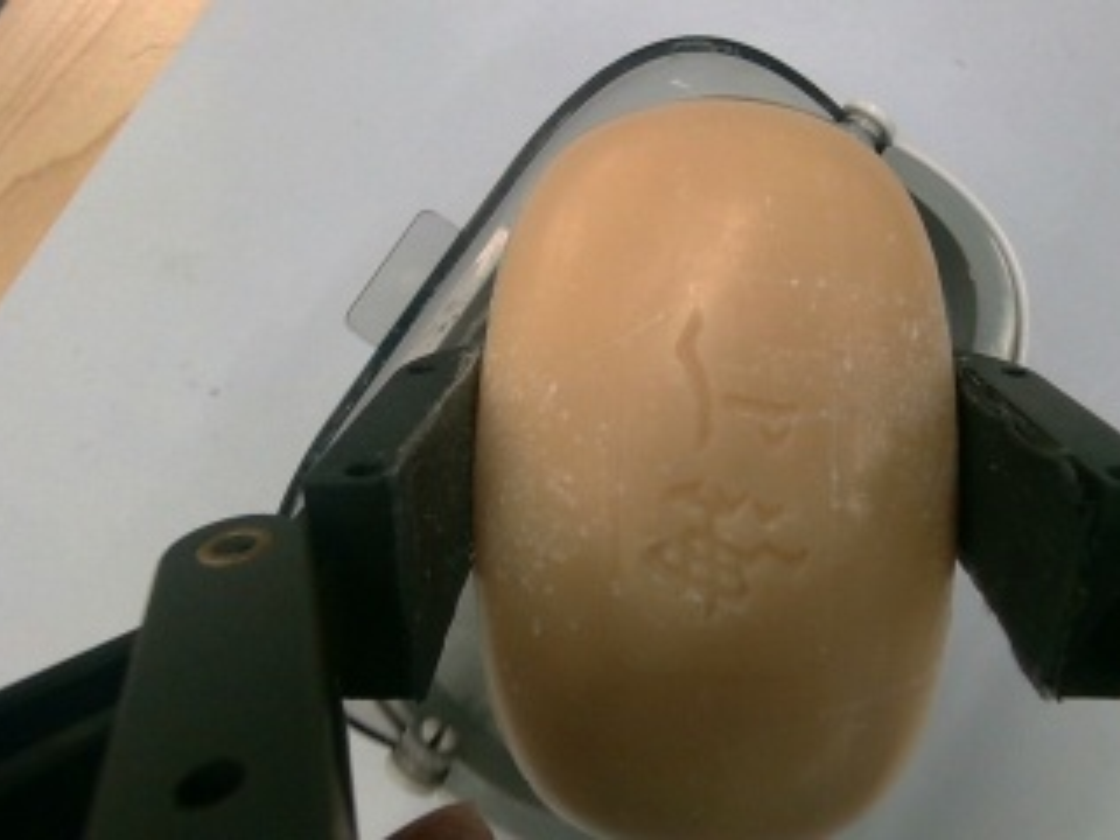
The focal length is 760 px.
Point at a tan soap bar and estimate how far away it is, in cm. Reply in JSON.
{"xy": [715, 421], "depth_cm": 7.4}
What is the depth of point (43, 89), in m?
0.196
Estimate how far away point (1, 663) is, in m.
0.170
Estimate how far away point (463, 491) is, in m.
0.088
